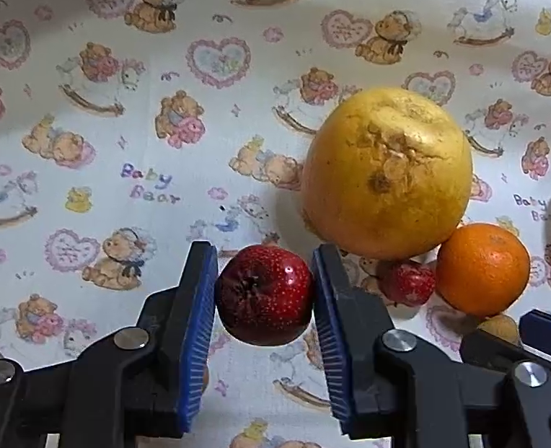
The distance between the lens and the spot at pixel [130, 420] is 0.07 meters.
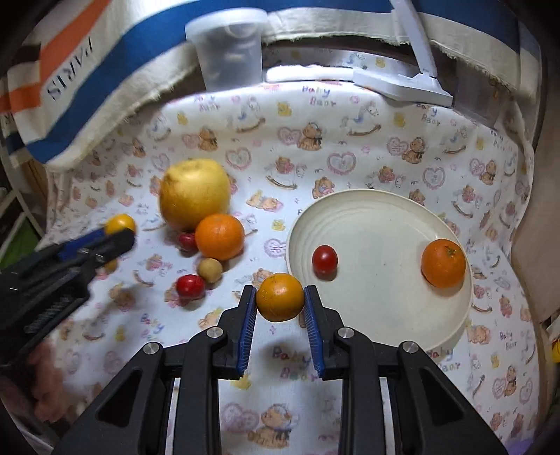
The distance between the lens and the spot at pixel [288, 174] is 0.27 meters.
